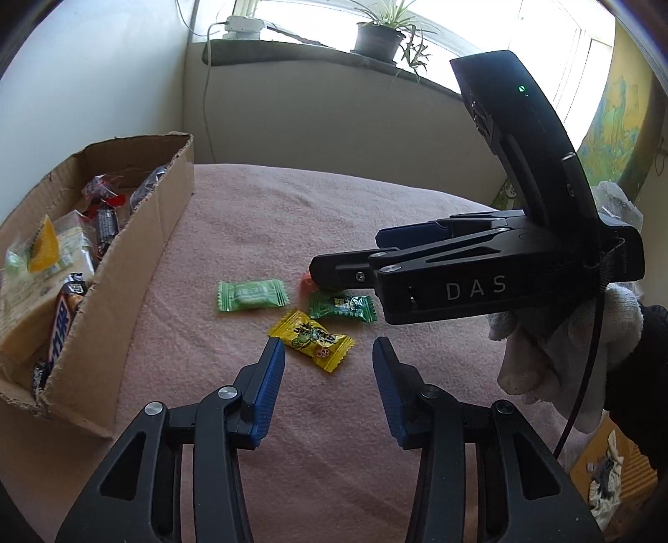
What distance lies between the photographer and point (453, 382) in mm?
154

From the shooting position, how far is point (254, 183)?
26.0cm

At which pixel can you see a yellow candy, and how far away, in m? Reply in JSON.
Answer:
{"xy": [311, 339], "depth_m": 0.149}

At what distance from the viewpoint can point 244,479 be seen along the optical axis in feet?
0.302

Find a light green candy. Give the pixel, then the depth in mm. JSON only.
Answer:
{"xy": [251, 294], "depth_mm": 164}

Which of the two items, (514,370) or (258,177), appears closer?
(514,370)

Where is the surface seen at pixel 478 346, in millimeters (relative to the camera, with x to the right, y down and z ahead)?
(123, 55, 181)

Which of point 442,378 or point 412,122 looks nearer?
point 442,378

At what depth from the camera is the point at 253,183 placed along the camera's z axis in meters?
0.258

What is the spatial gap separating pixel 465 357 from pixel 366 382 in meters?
0.086

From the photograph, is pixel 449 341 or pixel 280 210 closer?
pixel 449 341

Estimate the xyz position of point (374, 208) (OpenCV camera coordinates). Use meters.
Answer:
(0.051, -0.079, 0.280)

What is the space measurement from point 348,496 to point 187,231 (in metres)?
0.223

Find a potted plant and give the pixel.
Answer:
[378, 35]

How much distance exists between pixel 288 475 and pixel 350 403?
2.11 inches

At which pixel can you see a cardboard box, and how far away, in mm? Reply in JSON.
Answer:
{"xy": [138, 233], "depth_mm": 120}

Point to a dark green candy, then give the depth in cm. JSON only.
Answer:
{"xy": [342, 305], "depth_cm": 17.3}

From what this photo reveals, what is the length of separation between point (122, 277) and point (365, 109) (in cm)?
69.3

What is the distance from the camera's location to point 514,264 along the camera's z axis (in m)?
0.062

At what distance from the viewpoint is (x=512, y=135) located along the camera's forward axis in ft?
0.213

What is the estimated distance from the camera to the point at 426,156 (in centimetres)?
70.9

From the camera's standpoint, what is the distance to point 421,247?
3.87 inches
